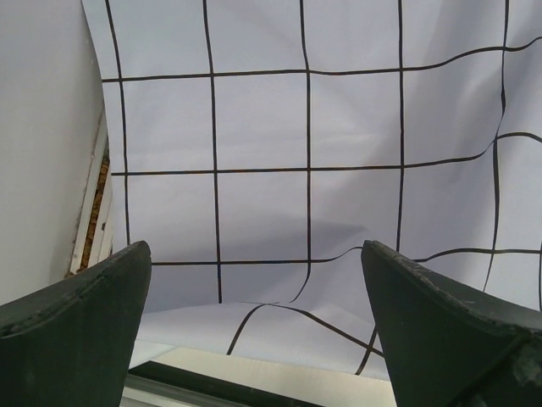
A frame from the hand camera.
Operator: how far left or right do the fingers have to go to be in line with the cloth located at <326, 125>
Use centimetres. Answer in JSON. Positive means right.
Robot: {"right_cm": 6}
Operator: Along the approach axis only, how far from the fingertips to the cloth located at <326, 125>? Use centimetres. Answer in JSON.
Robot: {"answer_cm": 17}
